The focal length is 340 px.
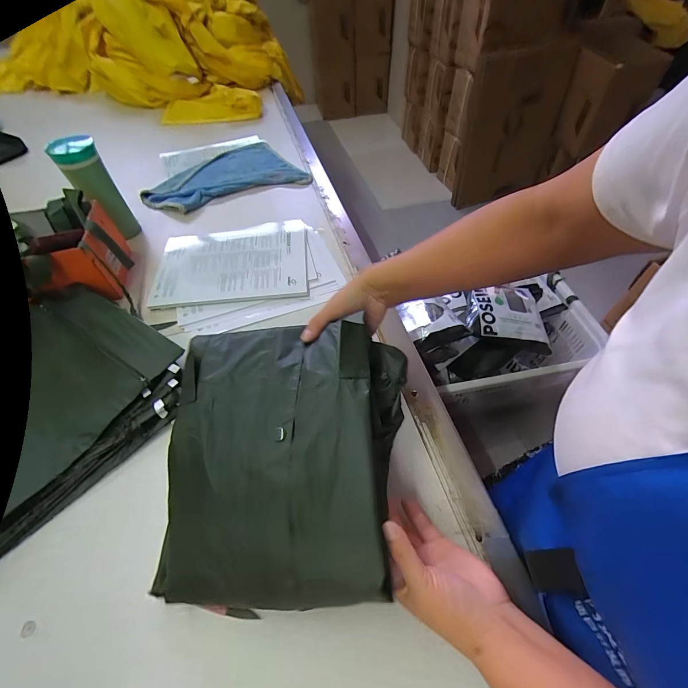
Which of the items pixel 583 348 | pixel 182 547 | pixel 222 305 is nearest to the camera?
pixel 182 547

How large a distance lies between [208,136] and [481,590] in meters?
1.35

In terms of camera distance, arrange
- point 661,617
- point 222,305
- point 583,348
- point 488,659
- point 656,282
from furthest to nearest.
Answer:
point 583,348, point 222,305, point 488,659, point 656,282, point 661,617

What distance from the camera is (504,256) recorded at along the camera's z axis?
1.178 feet

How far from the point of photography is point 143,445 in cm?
45.4

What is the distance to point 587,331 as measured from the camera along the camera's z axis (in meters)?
1.19

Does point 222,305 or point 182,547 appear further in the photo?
point 222,305

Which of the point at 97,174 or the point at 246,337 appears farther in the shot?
the point at 97,174

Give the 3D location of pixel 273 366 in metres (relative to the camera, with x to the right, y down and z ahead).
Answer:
(-0.082, 0.026, 0.394)

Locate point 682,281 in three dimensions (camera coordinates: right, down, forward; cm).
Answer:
(17.4, -3.2, 17.5)

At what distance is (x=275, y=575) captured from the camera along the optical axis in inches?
11.75

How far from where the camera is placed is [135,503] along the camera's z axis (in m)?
0.42

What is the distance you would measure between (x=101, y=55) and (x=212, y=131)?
458mm

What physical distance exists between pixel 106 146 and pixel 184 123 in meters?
0.25

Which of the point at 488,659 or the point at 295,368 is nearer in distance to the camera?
the point at 488,659

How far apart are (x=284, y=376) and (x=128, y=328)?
0.991ft

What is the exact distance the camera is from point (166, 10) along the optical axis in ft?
3.38

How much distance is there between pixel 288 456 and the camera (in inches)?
12.95

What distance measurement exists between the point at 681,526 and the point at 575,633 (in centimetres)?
21.6

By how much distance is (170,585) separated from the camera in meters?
0.34

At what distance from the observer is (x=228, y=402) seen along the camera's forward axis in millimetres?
367

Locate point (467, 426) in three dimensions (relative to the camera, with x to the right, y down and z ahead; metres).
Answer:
(0.500, 0.335, 1.376)

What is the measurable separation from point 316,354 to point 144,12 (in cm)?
130.7
